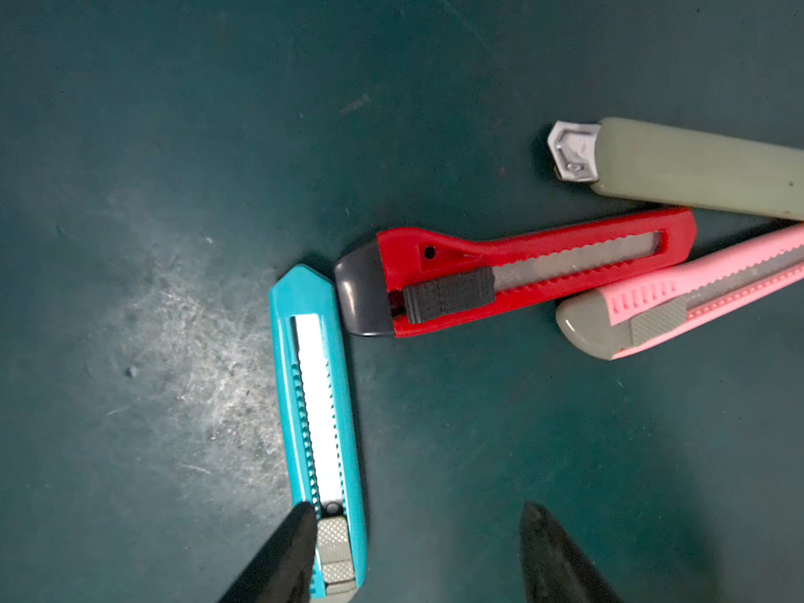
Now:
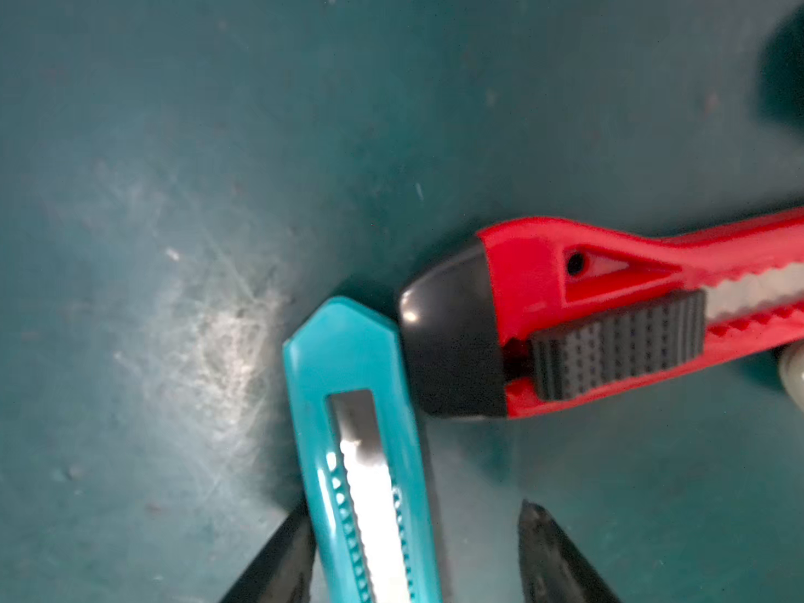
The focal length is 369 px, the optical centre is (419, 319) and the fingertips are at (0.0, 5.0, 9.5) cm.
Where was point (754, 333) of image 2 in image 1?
[528, 293]
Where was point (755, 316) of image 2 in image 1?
[528, 284]
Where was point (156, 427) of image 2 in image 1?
[188, 344]
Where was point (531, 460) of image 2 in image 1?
[419, 376]
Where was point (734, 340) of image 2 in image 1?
[518, 296]
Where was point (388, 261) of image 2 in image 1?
[329, 248]
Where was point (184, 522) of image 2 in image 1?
[202, 405]
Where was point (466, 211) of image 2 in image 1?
[373, 223]
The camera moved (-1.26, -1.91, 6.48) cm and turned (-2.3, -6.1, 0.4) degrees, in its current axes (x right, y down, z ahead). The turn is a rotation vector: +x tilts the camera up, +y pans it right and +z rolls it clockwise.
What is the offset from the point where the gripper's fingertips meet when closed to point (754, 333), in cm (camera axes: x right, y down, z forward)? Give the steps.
Match in image 1: (528, 293)
Lens distortion: small
Corrected for the turn = (528, 293) rotated by (2.3, 6.1, -0.4) degrees = (573, 276)
Parallax in x = 573 − 754 = -181 px
Pixels from centre = 573 − 419 = 154 px
Depth = (focal length × move right − pixels from centre × move ahead) ÷ parallax = (369 × (-1.26) − 154 × 6.48) ÷ (-181) = (-464.94 − 997.92) ÷ (-181) = -1462.86 ÷ (-181) = 8.1 cm
Right of the camera = (x − centre x) × depth ÷ focal length = (754 − 419) × 8.1 ÷ 369 = 7.4 cm
Down from the camera = (y − centre y) × depth ÷ focal length = (333 − 319) × 8.1 ÷ 369 = 0.3 cm
Offset = (right, down, depth) − fingertips = (7.4, 0.3, 8.1) − (0.0, 5.0, 9.5) = (7.4, -4.7, -1.4) cm
Would the fingertips close on that exact spot? no
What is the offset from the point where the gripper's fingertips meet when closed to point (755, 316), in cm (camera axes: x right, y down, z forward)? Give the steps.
Match in image 1: (528, 284)
Lens distortion: small
Corrected for the turn = (528, 284) rotated by (2.3, 6.1, -0.4) degrees = (573, 266)
Parallax in x = 573 − 755 = -182 px
Pixels from centre = 573 − 419 = 154 px
Depth = (focal length × move right − pixels from centre × move ahead) ÷ parallax = (369 × (-1.26) − 154 × 6.48) ÷ (-182) = (-464.94 − 997.92) ÷ (-182) = -1462.86 ÷ (-182) = 8.0 cm
Right of the camera = (x − centre x) × depth ÷ focal length = (755 − 419) × 8.0 ÷ 369 = 7.3 cm
Down from the camera = (y − centre y) × depth ÷ focal length = (316 − 319) × 8.0 ÷ 369 = -0.1 cm
Offset = (right, down, depth) − fingertips = (7.3, -0.1, 8.0) − (0.0, 5.0, 9.5) = (7.3, -5.1, -1.5) cm
Would the fingertips close on that exact spot? no
